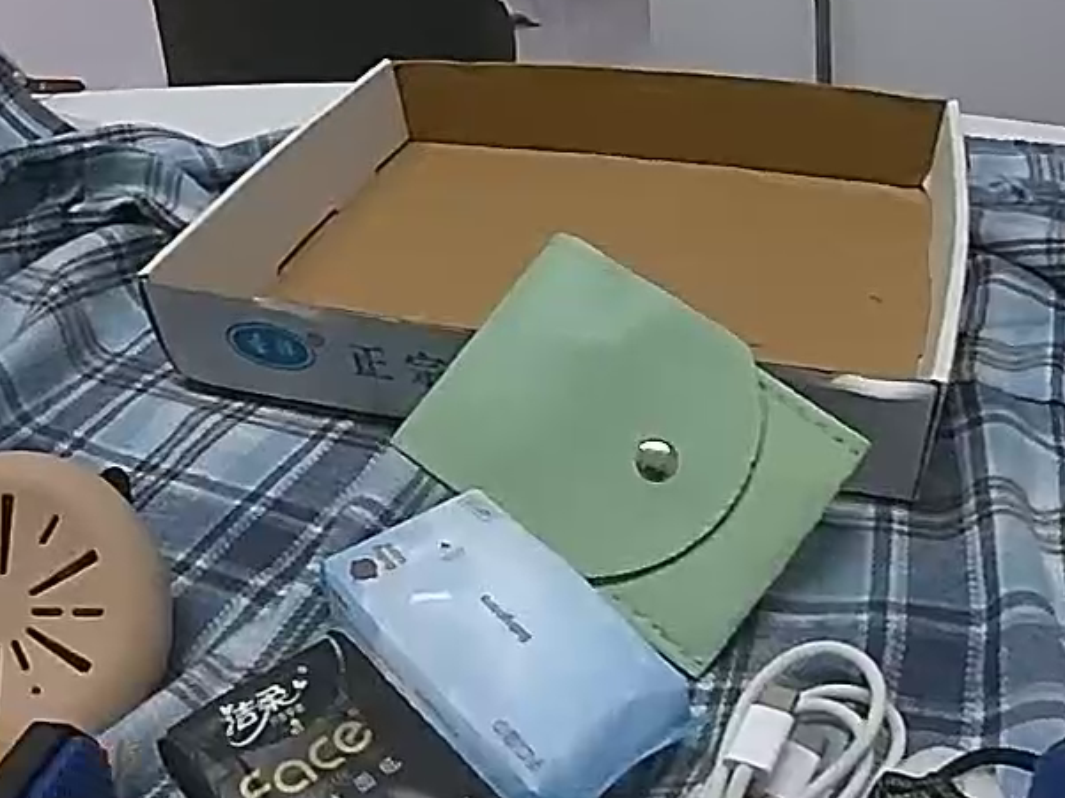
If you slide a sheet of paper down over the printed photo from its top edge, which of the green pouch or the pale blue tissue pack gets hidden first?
the green pouch
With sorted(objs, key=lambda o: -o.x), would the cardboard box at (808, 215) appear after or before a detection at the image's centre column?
before
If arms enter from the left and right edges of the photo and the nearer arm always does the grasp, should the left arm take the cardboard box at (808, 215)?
no
